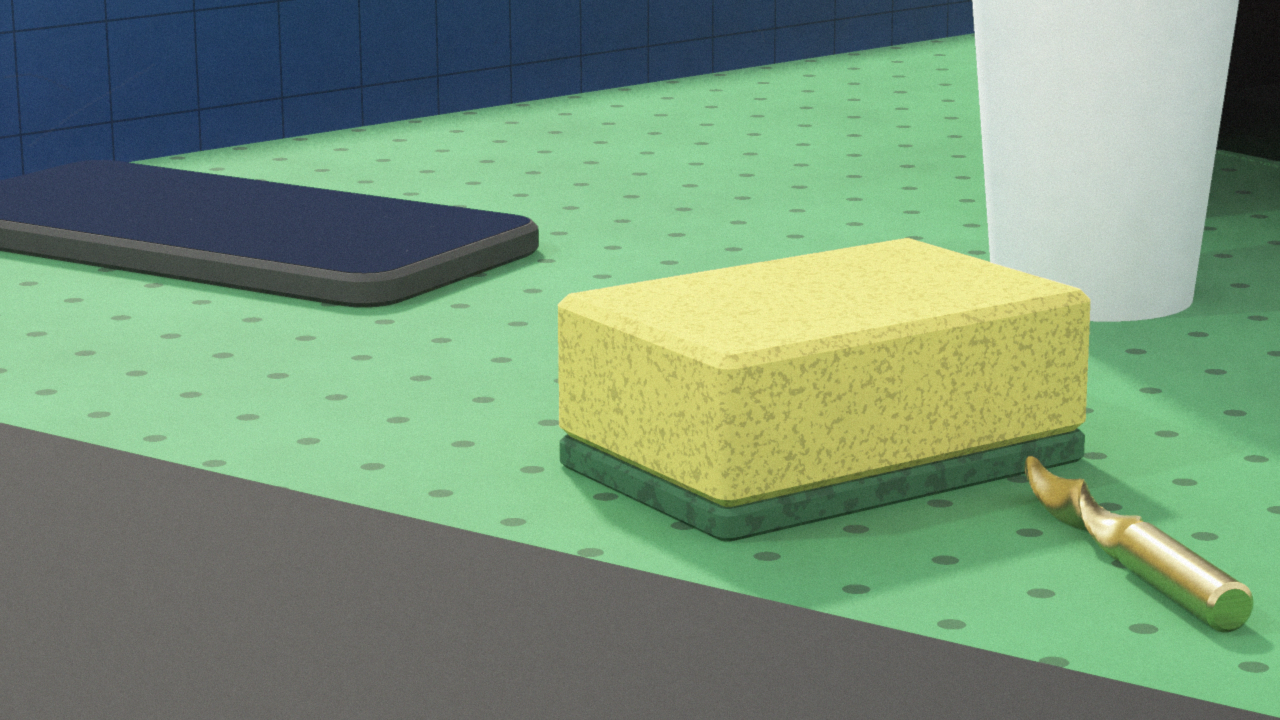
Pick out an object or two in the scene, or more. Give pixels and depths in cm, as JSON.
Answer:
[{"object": "phone", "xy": [254, 232], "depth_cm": 67.9}]

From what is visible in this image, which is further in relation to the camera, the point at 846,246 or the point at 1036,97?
the point at 846,246

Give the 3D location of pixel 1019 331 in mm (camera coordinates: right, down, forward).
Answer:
(70, -5, 507)

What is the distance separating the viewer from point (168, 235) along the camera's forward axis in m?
0.676

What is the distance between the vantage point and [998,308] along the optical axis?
50.5cm

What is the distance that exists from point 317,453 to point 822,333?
10.7 centimetres

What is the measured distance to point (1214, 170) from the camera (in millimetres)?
787

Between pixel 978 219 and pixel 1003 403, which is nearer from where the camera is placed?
pixel 1003 403

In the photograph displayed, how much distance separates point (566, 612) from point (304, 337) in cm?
21.4

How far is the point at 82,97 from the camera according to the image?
0.913 meters

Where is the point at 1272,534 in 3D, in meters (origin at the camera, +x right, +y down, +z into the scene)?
(0.111, 0.031, 0.484)

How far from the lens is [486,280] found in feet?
2.181

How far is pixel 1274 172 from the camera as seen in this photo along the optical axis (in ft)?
2.573

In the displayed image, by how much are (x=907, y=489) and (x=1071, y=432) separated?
4.1 centimetres

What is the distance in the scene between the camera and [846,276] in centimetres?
52.7

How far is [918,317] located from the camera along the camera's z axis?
49.7 centimetres

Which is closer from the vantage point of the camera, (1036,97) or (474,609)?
(474,609)

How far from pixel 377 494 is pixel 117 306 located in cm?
15.8
